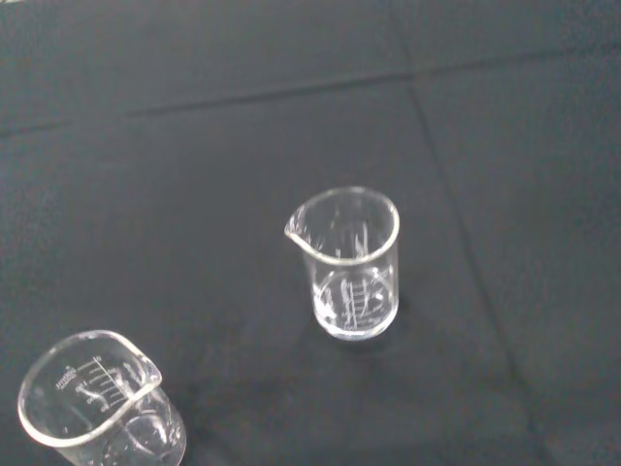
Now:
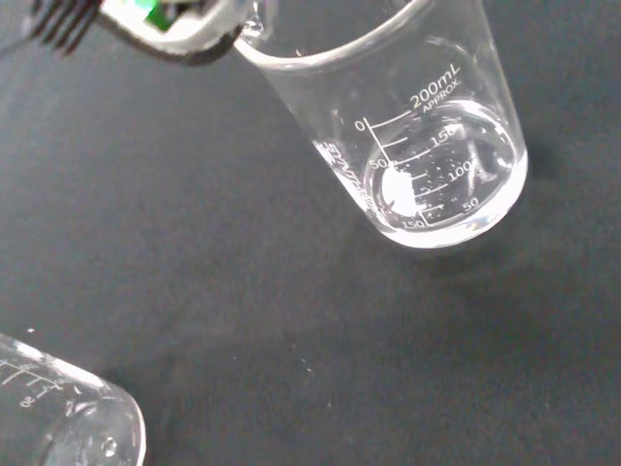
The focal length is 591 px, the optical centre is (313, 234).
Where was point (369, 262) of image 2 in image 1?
[316, 344]
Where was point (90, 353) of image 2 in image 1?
hidden
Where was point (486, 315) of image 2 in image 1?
[376, 375]
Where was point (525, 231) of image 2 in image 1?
[393, 337]
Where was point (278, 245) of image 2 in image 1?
[261, 329]
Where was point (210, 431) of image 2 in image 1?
[228, 428]
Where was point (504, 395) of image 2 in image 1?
[384, 411]
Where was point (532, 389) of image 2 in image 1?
[396, 408]
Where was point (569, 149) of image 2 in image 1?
[412, 301]
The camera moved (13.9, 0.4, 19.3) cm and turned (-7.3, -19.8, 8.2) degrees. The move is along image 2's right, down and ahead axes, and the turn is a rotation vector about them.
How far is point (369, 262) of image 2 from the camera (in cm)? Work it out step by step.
In image 1: (316, 344)
Lens distortion: small
Without the rotation = (316, 344) rotated by (7.3, 19.8, -8.2) degrees = (538, 255)
Shift in x = 538 - 369 = 169 px
Pixels from centre = 538 - 313 = 225 px
Depth = (focal length * move right - pixels from centre * move ahead) / shift = (591 * 13.9 - 225 * 19.3) / 169 = (8214.9 - 4342.5) / 169 = 3872.4 / 169 = 22.9 cm
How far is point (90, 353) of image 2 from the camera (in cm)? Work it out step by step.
In image 1: hidden, so can't triangulate
Depth by eye: about 27.5 cm
